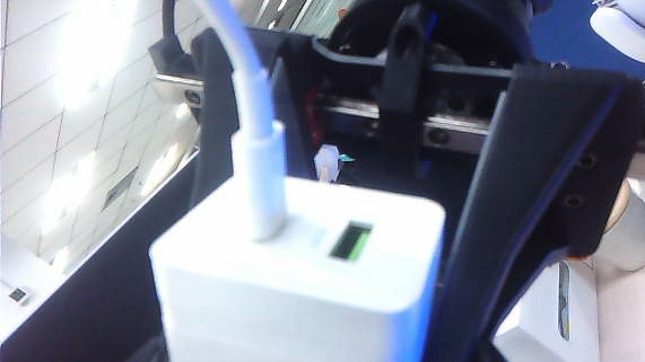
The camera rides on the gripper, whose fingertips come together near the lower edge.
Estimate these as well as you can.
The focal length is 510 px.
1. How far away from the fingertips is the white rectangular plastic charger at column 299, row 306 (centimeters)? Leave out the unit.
2.5
